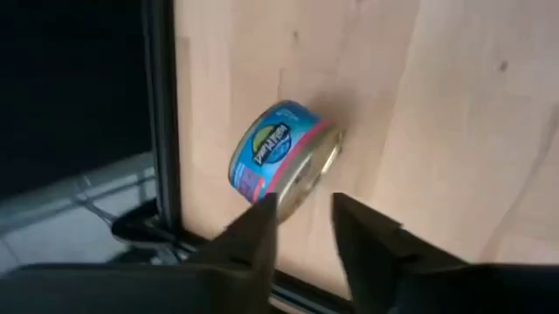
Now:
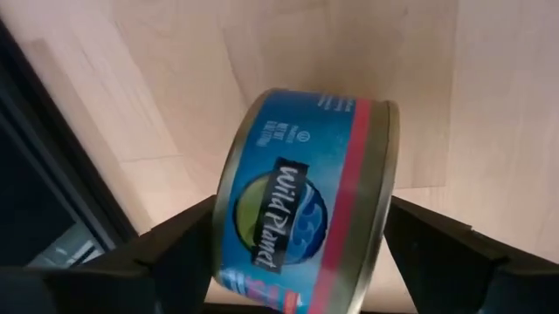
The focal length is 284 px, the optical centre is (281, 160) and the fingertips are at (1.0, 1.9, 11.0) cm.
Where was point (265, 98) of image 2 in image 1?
[287, 102]
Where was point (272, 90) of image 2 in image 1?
[291, 100]
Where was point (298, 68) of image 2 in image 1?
[310, 100]
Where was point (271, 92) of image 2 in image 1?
[290, 100]
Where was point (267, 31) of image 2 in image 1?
[302, 77]
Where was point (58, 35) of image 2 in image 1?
[197, 42]
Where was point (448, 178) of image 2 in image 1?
[374, 191]
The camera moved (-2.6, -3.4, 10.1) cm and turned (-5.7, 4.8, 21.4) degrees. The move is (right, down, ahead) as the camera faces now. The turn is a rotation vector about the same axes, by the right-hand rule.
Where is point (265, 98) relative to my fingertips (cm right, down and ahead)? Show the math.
Match in image 1: (287, 102)
Lens distortion: small
With the camera's turn undone = (287, 102) rotated by (5.7, -4.8, -21.4) degrees = (236, 78)
Disparity in x = 236 - 265 = -29 px
Pixels from centre = 236 - 281 = -45 px
Depth = (focal length * move right - pixels from centre * move ahead) / disparity = (284 * (-2.6) - (-45) * 10.1) / (-29) = (-738.4 - (-454.5)) / (-29) = -283.9 / (-29) = 9.8 cm
Right of the camera = (x - centre x) * depth / focal length = (265 - 281) * 9.8 / 284 = -0.6 cm
Down from the camera = (y - centre y) * depth / focal length = (98 - 160) * 9.8 / 284 = -2.1 cm
From the fingertips = (right, down, depth) - fingertips = (-0.6, -2.1, 9.8) - (1.0, 1.9, 11.0) = (-1.6, -4.0, -1.2) cm
Would closing now pinch that exact spot? no
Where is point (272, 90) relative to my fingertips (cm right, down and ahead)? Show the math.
Match in image 1: (291, 100)
Lens distortion: small
With the camera's turn undone = (291, 100) rotated by (5.7, -4.8, -21.4) degrees = (239, 75)
Disparity in x = 239 - 272 = -33 px
Pixels from centre = 239 - 281 = -42 px
Depth = (focal length * move right - pixels from centre * move ahead) / disparity = (284 * (-2.6) - (-42) * 10.1) / (-33) = (-738.4 - (-424.2)) / (-33) = -314.2 / (-33) = 9.5 cm
Right of the camera = (x - centre x) * depth / focal length = (272 - 281) * 9.5 / 284 = -0.3 cm
Down from the camera = (y - centre y) * depth / focal length = (90 - 160) * 9.5 / 284 = -2.3 cm
From the fingertips = (right, down, depth) - fingertips = (-0.3, -2.3, 9.5) - (1.0, 1.9, 11.0) = (-1.3, -4.2, -1.5) cm
Would closing now pinch that exact spot? no
